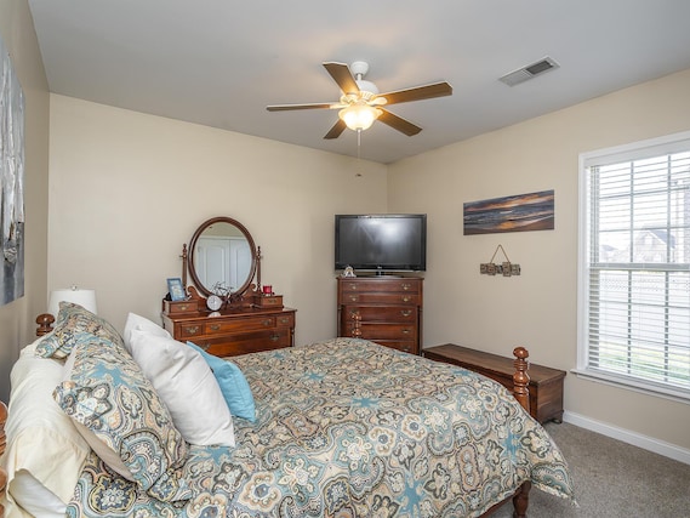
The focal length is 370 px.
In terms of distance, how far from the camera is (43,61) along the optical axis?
2.51 m

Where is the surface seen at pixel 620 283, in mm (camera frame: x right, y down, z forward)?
(2225, 196, 2980)

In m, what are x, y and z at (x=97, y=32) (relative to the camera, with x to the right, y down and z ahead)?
(-1.48, -1.35, 2.21)

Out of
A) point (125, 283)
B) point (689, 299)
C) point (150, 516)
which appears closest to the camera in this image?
point (150, 516)

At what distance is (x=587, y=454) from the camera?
2.67m

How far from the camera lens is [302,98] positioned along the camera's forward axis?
304cm

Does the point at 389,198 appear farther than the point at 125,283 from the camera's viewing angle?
Yes

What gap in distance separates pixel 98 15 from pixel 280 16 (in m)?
1.01

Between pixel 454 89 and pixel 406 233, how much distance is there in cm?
177

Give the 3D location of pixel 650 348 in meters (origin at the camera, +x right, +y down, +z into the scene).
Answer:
(2.31, 0.68, 2.79)

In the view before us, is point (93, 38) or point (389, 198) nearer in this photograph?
point (93, 38)

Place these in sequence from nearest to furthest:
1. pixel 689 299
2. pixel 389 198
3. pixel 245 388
pixel 245 388, pixel 689 299, pixel 389 198

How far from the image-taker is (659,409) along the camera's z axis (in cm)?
272

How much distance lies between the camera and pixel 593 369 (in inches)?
122

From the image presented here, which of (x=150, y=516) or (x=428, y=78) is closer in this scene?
(x=150, y=516)

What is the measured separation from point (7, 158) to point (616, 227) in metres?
3.84

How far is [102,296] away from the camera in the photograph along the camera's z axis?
320 centimetres

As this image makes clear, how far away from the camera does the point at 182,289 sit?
342cm

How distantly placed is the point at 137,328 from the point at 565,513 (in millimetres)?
2403

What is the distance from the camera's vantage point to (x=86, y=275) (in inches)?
123

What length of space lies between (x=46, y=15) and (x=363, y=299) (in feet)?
10.8

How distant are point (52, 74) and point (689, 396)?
16.6 feet

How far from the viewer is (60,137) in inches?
119
